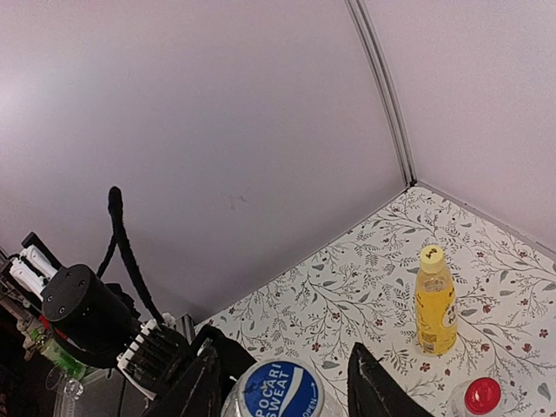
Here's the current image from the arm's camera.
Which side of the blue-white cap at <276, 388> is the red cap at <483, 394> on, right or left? right
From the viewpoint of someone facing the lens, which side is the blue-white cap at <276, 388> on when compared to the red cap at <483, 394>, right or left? right
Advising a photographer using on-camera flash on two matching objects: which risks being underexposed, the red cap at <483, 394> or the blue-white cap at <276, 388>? the red cap
